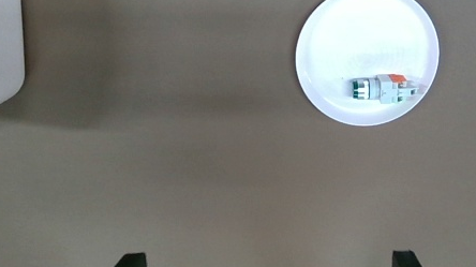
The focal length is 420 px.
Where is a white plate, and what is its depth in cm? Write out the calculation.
Location: (370, 30)
Edge pixels: (296, 55), (437, 55)
Span in pixels = 437 - 296 = 141 px
True span ~ 18.6 cm
Depth = focal length * true span / span in pixels = 420 * 18.6 / 141 = 55.4 cm
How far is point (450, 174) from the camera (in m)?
0.61
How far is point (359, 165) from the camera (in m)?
0.61
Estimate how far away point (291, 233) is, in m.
0.65
